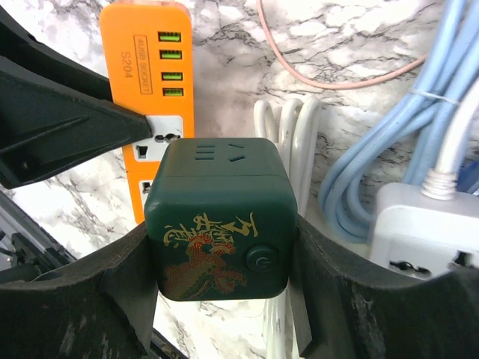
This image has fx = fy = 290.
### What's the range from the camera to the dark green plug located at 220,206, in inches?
4.0 in

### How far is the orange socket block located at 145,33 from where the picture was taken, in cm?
15.7 cm

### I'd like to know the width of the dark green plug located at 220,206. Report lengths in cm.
5.4 cm

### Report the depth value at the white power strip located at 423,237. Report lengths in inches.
5.0 in

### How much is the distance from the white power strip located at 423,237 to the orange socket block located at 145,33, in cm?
17.0 cm

